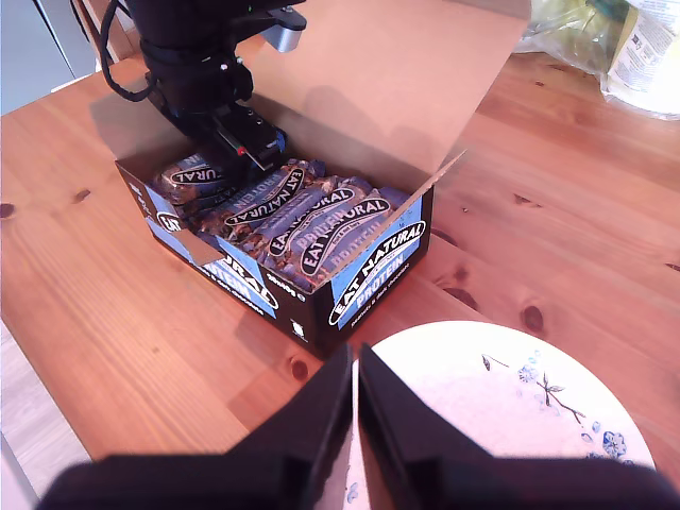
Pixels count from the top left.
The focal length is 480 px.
distance from camera to pixel <546, 381> (millimeters): 321
camera proximity pixel <123, 284> vs pixel <36, 466>: pixel <36, 466>
estimated 3D distance, pixel <116, 40> to pixel <36, 466> (millimeters): 615
